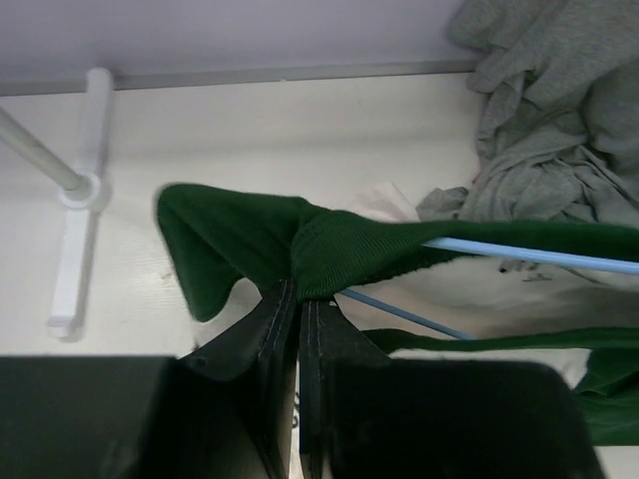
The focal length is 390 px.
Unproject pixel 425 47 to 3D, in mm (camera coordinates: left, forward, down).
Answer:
(-172, 604, -309)

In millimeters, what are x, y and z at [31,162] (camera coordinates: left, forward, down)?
(304, 413, -89)

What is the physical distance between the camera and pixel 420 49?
607 millimetres

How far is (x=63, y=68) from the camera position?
1.863ft

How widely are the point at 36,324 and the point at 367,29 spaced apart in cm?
59.7

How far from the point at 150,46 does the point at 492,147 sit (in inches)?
20.08

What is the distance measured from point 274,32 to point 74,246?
0.40m

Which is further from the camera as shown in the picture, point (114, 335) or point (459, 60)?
point (459, 60)

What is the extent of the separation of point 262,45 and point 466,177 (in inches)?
14.00

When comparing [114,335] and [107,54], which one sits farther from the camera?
[107,54]

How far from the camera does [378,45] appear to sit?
592 mm

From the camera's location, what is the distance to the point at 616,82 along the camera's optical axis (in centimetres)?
45.4

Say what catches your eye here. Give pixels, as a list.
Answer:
- thin light-blue hanger (519, 252)

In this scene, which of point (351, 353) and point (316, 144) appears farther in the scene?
point (316, 144)

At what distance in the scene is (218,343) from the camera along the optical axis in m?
0.08

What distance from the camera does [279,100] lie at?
1.922ft

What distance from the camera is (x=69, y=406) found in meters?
0.03

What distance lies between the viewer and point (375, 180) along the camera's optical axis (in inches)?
21.93
